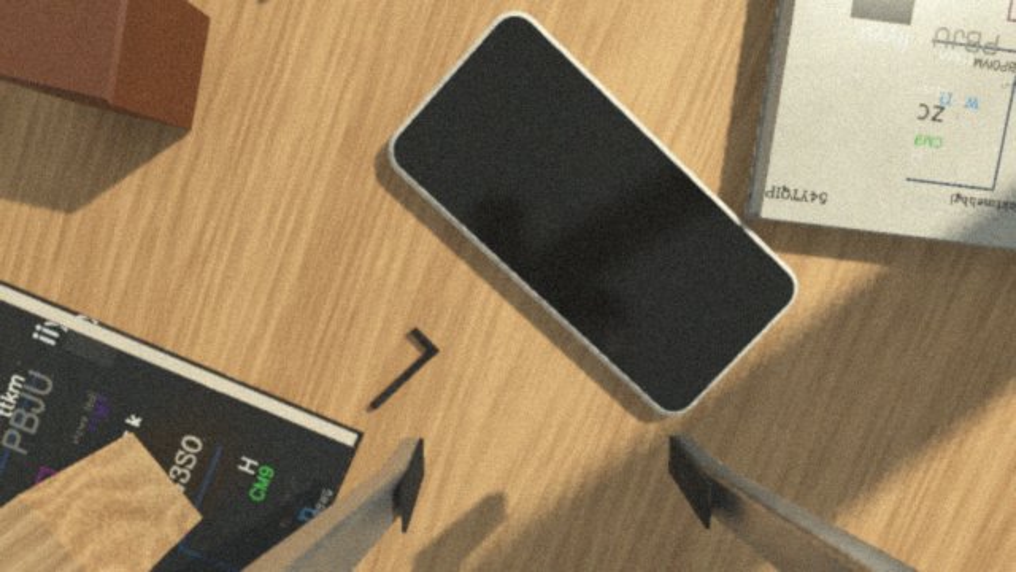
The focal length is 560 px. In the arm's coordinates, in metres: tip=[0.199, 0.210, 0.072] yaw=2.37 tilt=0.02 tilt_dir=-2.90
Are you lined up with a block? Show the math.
Block: at (108, 54)
Going straight down, the gripper lands at: (534, 397)
Error right in the picture ≈ -0.119 m
Error up in the picture ≈ 0.111 m
Picture right, in the arm's axes = (cos(yaw), sin(yaw)) = (cos(2.37), sin(2.37)) = (-0.717, 0.697)
Picture up, in the arm's axes = (-sin(yaw), cos(yaw)) = (-0.697, -0.717)
Move = error right × picture right + error up × picture up = -0.119 × (-0.717, 0.697) + 0.111 × (-0.697, -0.717) = (0.008, -0.163) m
Target = tip + move = (0.199, 0.210) + (0.008, -0.163) = (0.207, 0.047) m
Distance to move = √(0.008² + (-0.163)²) = 0.163 m
Lined up (within 0.02 m)? 0.163 ≥ 0.02, so no
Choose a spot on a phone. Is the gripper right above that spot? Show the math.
Phone: at (591, 215)
Going straight down, the gripper lands at: (534, 397)
Error right in the picture ≈ 0.020 m
Error up in the picture ≈ 0.067 m
Picture right, in the arm's axes = (cos(yaw), sin(yaw)) = (cos(2.37), sin(2.37)) = (-0.717, 0.697)
Picture up, in the arm's axes = (-sin(yaw), cos(yaw)) = (-0.697, -0.717)
Move = error right × picture right + error up × picture up = 0.020 × (-0.717, 0.697) + 0.067 × (-0.697, -0.717) = (-0.061, -0.034) m
Target = tip + move = (0.199, 0.210) + (-0.061, -0.034) = (0.138, 0.176) m
Distance to move = √((-0.061)² + (-0.034)²) = 0.070 m
Lined up (within 0.02 m)? 0.070 ≥ 0.02, so no
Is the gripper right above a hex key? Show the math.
Hex key: at (408, 371)
Going straight down, the gripper lands at: (534, 397)
Error right in the picture ≈ -0.046 m
Error up in the picture ≈ 0.011 m
Picture right, in the arm's axes = (cos(yaw), sin(yaw)) = (cos(2.37), sin(2.37)) = (-0.717, 0.697)
Picture up, in the arm's axes = (-sin(yaw), cos(yaw)) = (-0.697, -0.717)
Move = error right × picture right + error up × picture up = -0.046 × (-0.717, 0.697) + 0.011 × (-0.697, -0.717) = (0.025, -0.040) m
Target = tip + move = (0.199, 0.210) + (0.025, -0.040) = (0.224, 0.170) m
Distance to move = √(0.025² + (-0.040)²) = 0.047 m
Lined up (within 0.02 m)? 0.047 ≥ 0.02, so no
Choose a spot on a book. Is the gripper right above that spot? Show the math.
Book: at (180, 420)
Going straight down, the gripper lands at: (534, 397)
Error right in the picture ≈ -0.123 m
Error up in the picture ≈ -0.001 m
Picture right, in the arm's axes = (cos(yaw), sin(yaw)) = (cos(2.37), sin(2.37)) = (-0.717, 0.697)
Picture up, in the arm's axes = (-sin(yaw), cos(yaw)) = (-0.697, -0.717)
Move = error right × picture right + error up × picture up = -0.123 × (-0.717, 0.697) + (-0.001) × (-0.697, -0.717) = (0.089, -0.085) m
Target = tip + move = (0.199, 0.210) + (0.089, -0.085) = (0.288, 0.125) m
Distance to move = √(0.089² + (-0.085)²) = 0.123 m
Lined up (within 0.02 m)? 0.123 ≥ 0.02, so no
